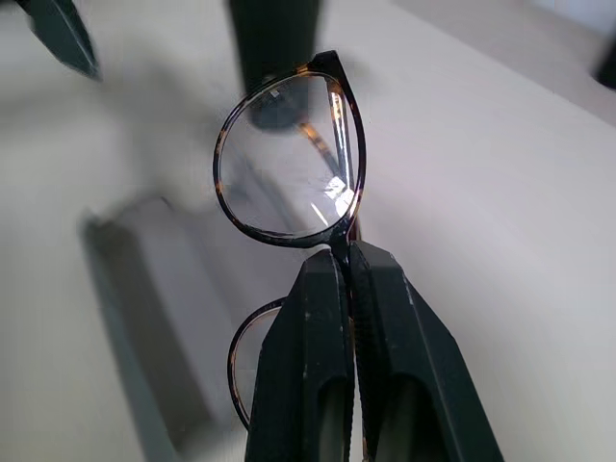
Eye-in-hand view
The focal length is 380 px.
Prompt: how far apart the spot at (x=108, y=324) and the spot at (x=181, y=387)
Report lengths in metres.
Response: They're about 0.059 m apart.

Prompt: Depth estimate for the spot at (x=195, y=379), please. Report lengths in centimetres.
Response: 19.8 cm, roughly.

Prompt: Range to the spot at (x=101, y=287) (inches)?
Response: 9.0 in.

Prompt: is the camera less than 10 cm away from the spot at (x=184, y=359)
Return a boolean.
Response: False

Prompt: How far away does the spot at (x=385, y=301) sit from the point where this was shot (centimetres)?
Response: That's 6.8 cm.

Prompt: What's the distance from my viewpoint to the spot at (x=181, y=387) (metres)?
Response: 0.195 m from the camera.

